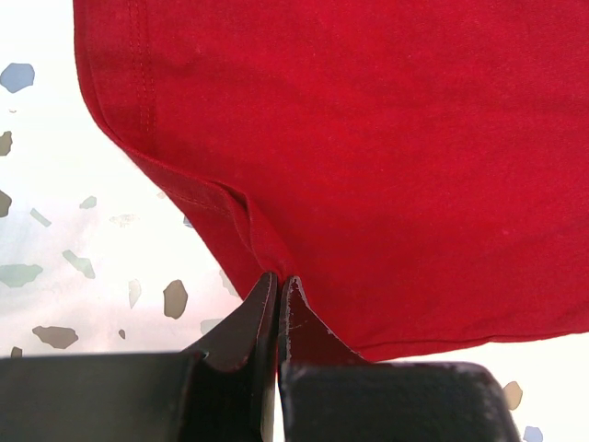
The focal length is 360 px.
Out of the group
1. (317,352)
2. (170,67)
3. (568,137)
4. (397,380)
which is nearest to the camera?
(397,380)

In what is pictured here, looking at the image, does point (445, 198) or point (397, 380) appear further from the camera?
point (445, 198)

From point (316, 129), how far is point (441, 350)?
14.5cm

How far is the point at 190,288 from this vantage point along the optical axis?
182mm

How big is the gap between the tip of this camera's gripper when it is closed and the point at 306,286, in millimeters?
50

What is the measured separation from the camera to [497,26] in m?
0.179

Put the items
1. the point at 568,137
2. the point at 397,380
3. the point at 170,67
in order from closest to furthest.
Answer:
the point at 397,380
the point at 170,67
the point at 568,137

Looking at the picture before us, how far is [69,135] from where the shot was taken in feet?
0.545

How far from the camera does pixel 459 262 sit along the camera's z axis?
200 mm

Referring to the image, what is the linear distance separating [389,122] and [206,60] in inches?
3.71

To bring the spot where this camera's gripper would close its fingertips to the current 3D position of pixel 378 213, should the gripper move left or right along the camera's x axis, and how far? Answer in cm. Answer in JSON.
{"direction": "right", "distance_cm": 5.0}

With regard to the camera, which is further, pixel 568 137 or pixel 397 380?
pixel 568 137

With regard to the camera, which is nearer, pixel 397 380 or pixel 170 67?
pixel 397 380

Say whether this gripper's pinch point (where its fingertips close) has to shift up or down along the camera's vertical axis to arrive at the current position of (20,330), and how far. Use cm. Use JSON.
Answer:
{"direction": "down", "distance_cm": 2.8}

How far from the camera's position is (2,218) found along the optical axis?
16.8cm

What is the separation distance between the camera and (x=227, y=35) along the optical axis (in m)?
0.166

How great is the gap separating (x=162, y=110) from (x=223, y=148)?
0.033m

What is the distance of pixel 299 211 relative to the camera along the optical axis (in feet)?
0.620

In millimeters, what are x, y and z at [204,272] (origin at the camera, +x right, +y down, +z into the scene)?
(-49, 24, 182)

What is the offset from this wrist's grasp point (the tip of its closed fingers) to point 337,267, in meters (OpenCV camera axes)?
(0.028, -0.001, 0.048)

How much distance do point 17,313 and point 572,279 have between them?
299mm

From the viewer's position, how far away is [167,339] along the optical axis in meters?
0.184

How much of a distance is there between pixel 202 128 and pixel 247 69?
0.036 metres

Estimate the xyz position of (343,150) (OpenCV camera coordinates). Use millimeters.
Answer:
(22, -38, 184)

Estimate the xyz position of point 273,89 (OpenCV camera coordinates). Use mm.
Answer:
(-13, -65, 174)

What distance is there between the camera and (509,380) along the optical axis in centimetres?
21.1

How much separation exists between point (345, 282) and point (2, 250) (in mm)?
171
